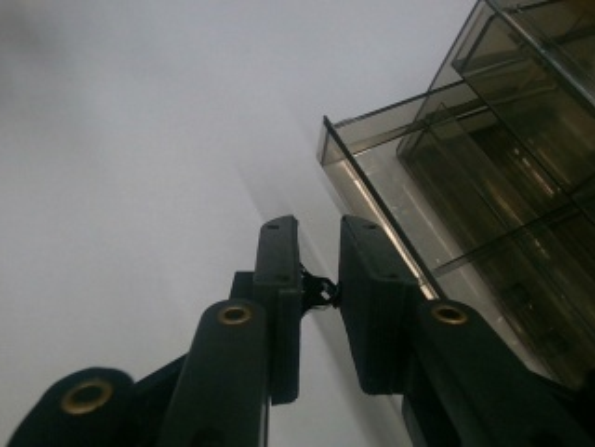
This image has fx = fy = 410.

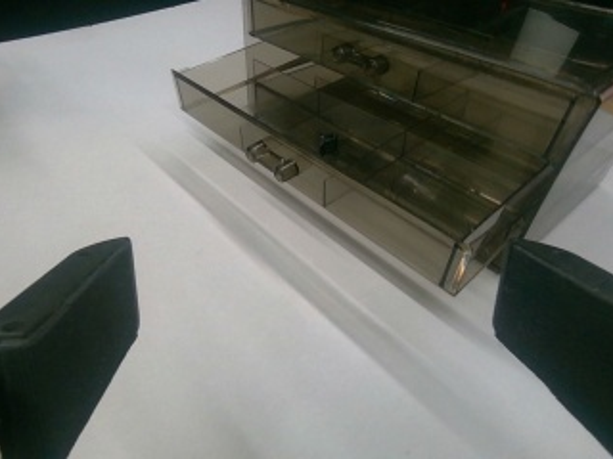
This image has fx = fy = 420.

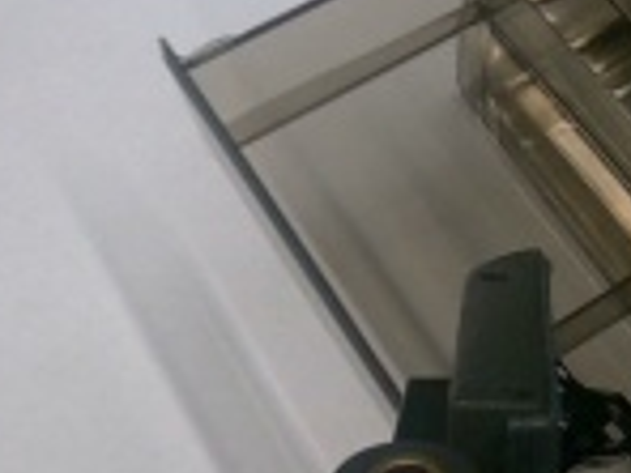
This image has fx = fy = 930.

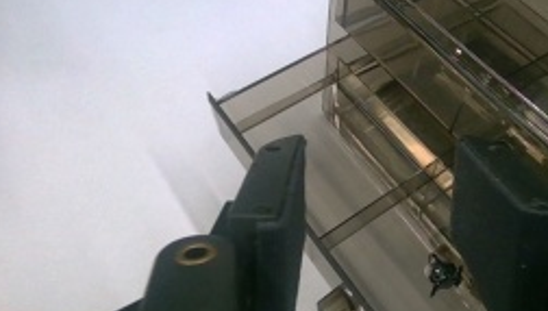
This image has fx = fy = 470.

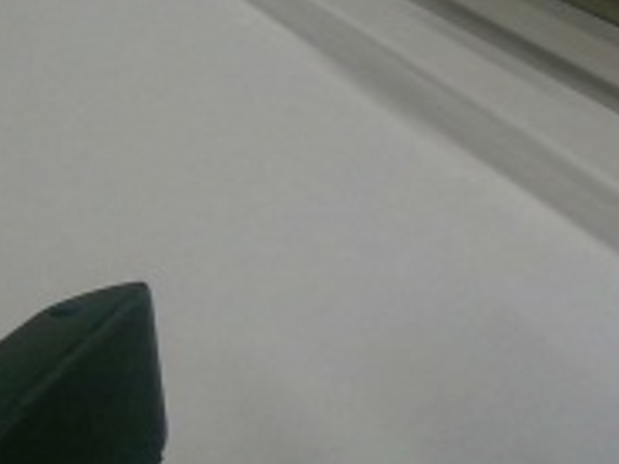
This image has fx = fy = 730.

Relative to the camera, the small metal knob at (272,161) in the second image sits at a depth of 9 inches.
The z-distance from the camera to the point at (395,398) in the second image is 7 inches.
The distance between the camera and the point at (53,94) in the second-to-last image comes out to 12 inches.
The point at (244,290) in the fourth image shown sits 3 inches from the camera.
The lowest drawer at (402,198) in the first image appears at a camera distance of 10 inches.
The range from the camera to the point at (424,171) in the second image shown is 10 inches.
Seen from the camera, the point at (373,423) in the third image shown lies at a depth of 8 inches.
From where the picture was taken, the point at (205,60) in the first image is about 11 inches away.
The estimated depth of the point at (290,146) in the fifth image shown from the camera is 8 inches.
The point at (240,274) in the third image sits 9 inches from the camera.
